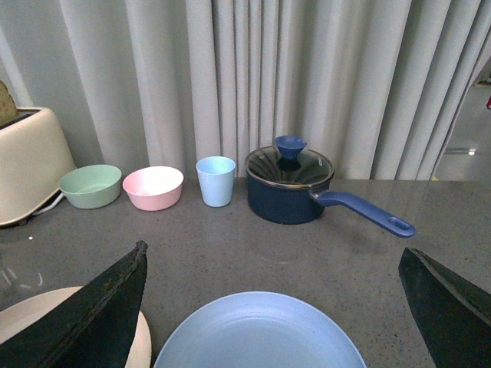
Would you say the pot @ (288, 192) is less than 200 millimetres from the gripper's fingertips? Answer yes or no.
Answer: No.
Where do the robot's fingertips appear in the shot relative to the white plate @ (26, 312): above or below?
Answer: Above.
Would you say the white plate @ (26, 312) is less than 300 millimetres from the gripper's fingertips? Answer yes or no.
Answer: No.
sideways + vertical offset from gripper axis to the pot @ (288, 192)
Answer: Right 65 millimetres; down 201 millimetres.
